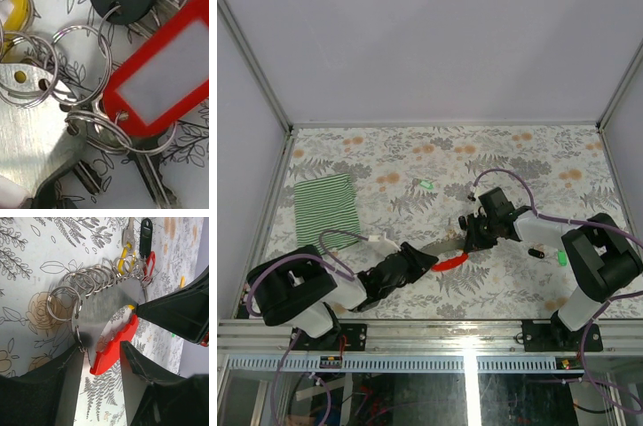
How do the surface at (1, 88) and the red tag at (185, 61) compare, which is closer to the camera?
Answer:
red tag at (185, 61)
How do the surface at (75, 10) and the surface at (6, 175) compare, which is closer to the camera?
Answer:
surface at (75, 10)
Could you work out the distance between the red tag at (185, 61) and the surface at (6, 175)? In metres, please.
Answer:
0.078
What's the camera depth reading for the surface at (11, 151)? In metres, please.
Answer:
0.142
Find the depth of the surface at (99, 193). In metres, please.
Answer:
0.140
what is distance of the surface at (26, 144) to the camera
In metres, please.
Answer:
0.139
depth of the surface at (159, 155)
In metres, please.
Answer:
0.128
